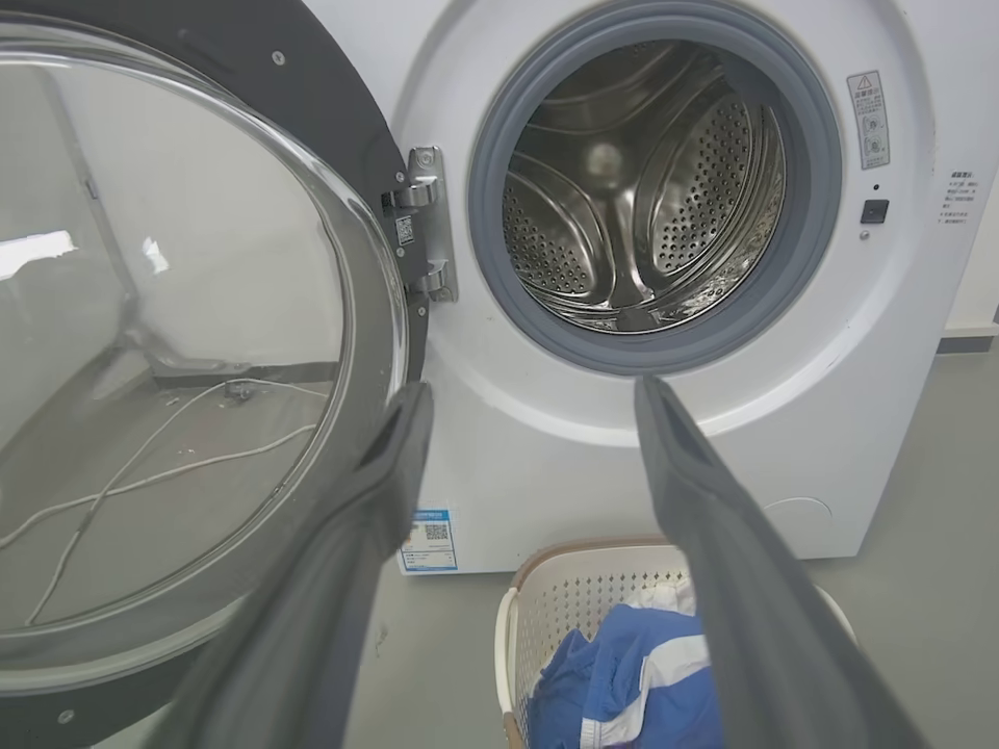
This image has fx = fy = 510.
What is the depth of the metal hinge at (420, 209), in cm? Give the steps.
True span ≈ 12.8 cm
Endpoints: (414, 148), (429, 297)
Span in pixels = √((429 - 414)² + (297 - 148)²) = 150 px
Depth = focal length · true span / span in pixels = 510 · 12.8 / 150 = 43.5 cm
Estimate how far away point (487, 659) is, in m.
0.59
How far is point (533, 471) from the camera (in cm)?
57.9
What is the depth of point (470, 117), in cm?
42.8
